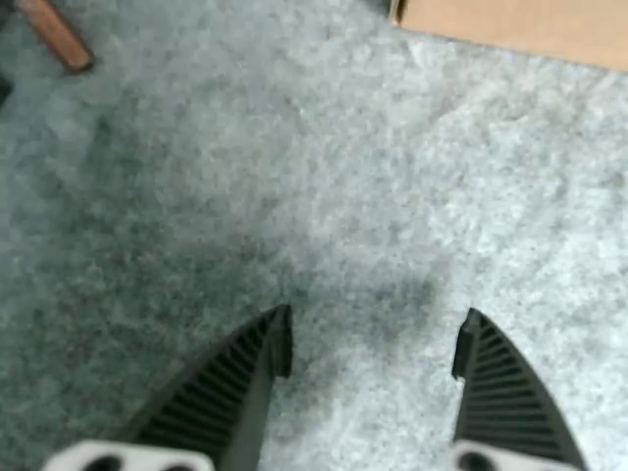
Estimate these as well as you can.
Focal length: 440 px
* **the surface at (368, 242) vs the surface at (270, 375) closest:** the surface at (270, 375)
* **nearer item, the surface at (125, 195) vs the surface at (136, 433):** the surface at (136, 433)
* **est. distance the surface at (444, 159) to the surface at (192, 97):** 81 millimeters
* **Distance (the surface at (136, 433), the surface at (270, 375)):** 36 millimeters
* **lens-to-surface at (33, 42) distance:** 143 millimeters
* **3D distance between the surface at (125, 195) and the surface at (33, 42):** 61 millimeters
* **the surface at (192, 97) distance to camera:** 140 millimeters
